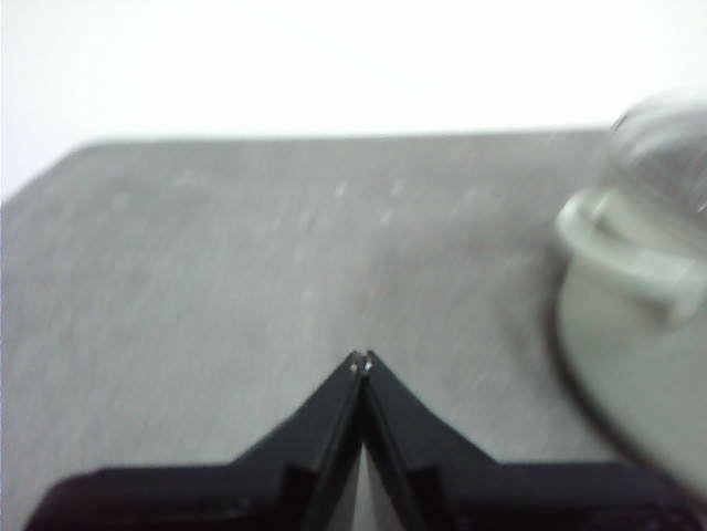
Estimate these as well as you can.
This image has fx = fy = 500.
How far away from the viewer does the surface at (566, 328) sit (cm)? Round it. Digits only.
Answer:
30
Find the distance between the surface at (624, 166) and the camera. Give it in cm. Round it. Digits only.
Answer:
25
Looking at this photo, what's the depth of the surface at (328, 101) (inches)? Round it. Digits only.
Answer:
28
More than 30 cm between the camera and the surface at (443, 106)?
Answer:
Yes.
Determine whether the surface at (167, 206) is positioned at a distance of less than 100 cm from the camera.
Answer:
Yes.
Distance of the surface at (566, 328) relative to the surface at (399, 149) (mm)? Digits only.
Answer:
434
